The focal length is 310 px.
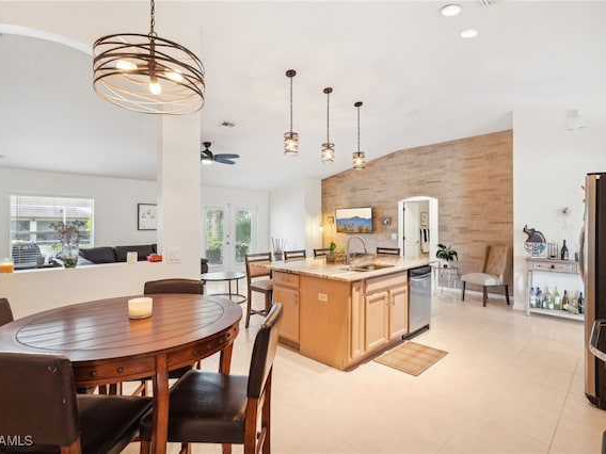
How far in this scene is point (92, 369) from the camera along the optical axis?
115 cm

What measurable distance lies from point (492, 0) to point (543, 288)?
4151 millimetres

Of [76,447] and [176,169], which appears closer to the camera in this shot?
[76,447]

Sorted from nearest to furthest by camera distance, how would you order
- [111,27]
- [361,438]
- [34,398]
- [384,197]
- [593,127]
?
[34,398]
[361,438]
[111,27]
[593,127]
[384,197]

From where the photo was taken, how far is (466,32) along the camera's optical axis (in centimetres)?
310

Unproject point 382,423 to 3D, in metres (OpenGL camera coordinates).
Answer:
(0.55, -1.37, -2.18)

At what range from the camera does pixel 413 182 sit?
683cm

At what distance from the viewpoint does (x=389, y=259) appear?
412 cm

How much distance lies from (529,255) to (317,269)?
3.66m

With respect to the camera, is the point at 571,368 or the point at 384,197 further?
the point at 384,197

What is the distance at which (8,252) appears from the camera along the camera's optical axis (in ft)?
18.2

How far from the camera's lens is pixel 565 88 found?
13.8ft

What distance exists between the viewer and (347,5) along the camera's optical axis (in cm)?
270

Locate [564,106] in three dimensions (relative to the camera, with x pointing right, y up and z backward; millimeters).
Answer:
(3851, 1779, -4618)

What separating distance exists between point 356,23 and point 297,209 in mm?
5763

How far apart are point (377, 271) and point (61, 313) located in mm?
2541

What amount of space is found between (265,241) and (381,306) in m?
6.43

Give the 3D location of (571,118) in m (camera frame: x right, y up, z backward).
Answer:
(3.87, 1.56, -4.53)

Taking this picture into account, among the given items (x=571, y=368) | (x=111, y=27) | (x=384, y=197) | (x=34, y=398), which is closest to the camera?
(x=34, y=398)

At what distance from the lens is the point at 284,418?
224 centimetres

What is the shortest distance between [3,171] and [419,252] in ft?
29.1

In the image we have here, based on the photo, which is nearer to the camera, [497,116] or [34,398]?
[34,398]

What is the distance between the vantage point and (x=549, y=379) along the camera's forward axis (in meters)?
2.79
